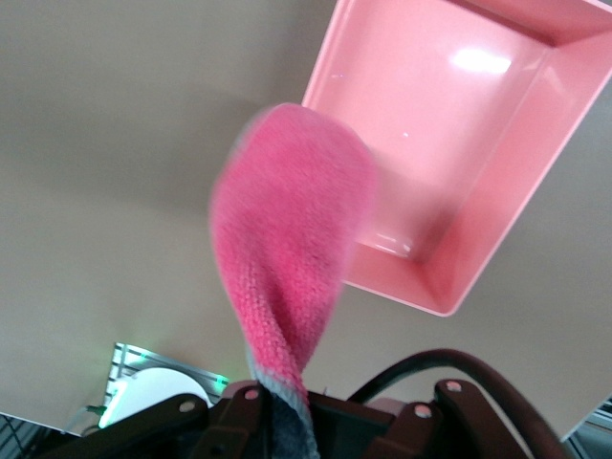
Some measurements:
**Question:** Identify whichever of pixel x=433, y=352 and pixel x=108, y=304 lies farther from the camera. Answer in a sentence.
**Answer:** That would be pixel x=108, y=304.

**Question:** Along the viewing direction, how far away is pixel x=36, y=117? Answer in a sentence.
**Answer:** Pixel x=36, y=117 sits about 455 mm away.

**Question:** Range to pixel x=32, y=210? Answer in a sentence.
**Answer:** The camera is 508 mm from pixel x=32, y=210.

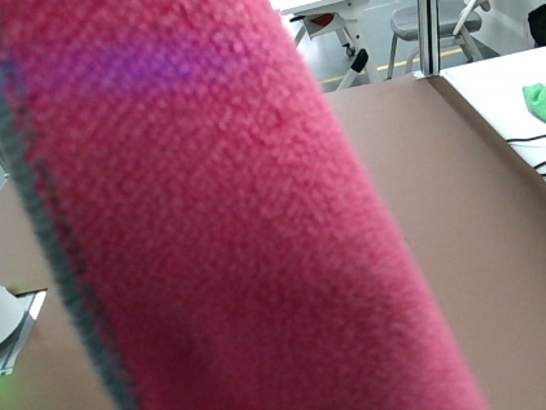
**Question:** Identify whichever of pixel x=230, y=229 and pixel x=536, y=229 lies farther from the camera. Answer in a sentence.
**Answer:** That would be pixel x=536, y=229.

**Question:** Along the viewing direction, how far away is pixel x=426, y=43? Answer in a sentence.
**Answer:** Pixel x=426, y=43 sits about 1294 mm away.

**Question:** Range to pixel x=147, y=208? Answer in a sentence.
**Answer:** The camera is 103 mm from pixel x=147, y=208.

